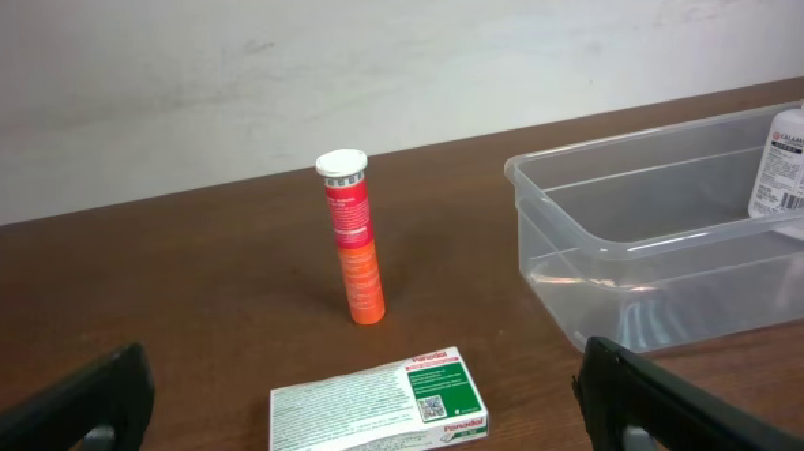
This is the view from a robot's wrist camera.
If only the left half of the picture were blacked out, would the box at (657, 271) be mostly blacked out too?
(1) no
(2) yes
1
Would it be wrong to say the box at (657, 271) is in the left half of the picture?
(1) no
(2) yes
2
For the white bottle at (778, 191) to switch to the other side of the gripper, must it move left or right in the camera's view?
(1) left
(2) right
1
